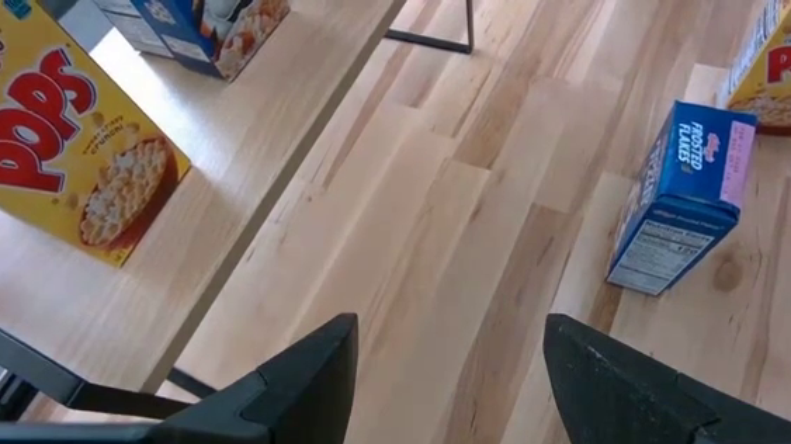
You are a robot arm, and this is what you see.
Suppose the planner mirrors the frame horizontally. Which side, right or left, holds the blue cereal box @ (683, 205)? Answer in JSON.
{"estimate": "left"}
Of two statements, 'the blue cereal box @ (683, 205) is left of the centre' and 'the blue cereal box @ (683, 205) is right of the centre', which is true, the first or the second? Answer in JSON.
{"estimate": "the second"}
